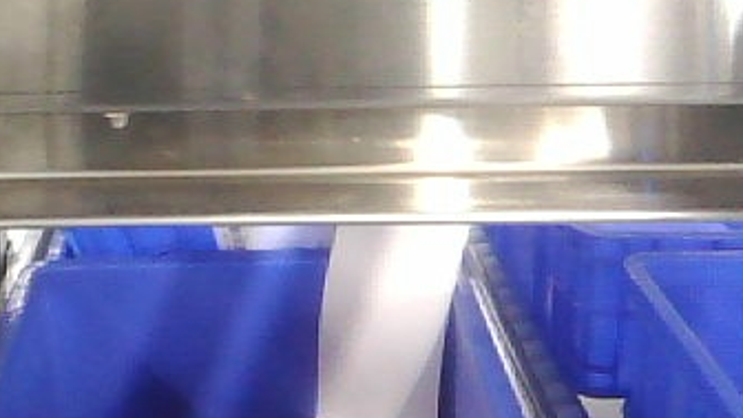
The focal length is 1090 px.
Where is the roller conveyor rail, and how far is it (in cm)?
(556, 416), 98.3 cm
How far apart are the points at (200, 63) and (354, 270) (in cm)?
62.3
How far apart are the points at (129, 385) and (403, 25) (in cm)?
70.4
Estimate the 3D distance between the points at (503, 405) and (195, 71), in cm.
50.4
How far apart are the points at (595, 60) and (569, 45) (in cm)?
0.8
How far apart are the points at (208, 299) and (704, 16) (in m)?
0.66
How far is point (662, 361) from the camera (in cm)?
83.3
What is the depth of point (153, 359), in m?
0.89
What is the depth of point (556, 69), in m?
0.26
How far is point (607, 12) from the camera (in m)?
0.26
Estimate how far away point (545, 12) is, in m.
0.26
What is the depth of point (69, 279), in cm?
87.9
